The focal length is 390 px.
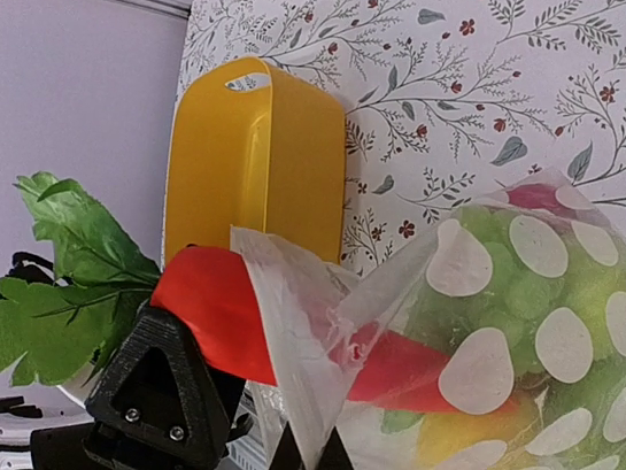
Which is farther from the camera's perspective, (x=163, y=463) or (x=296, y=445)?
(x=163, y=463)

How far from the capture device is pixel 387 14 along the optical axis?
36.8cm

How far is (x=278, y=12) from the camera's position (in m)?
0.499

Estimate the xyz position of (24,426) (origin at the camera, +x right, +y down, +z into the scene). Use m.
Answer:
(-0.270, 0.182, 0.268)

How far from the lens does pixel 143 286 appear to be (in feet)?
0.482

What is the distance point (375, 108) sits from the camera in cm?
38.7

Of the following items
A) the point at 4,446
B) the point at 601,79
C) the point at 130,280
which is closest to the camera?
the point at 130,280

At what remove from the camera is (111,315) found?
0.459 ft

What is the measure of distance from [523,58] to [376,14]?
0.582 ft

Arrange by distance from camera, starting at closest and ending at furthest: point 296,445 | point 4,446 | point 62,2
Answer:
point 296,445
point 4,446
point 62,2

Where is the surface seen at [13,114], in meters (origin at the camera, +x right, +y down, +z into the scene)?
(-0.559, -0.224, 0.558)

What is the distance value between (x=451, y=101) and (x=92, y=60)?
697 millimetres

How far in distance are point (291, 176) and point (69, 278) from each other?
0.228 metres

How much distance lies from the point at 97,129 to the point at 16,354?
705 mm

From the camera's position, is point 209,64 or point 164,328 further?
point 209,64

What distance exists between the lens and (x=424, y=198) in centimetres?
34.8

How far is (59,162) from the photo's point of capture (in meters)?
0.639

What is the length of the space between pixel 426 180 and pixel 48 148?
679mm

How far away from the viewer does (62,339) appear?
0.414ft

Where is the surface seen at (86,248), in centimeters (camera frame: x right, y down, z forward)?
(-9.1, 0.6, 13.9)

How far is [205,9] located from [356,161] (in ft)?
1.698

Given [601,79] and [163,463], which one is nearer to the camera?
[163,463]

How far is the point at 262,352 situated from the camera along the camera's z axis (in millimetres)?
128
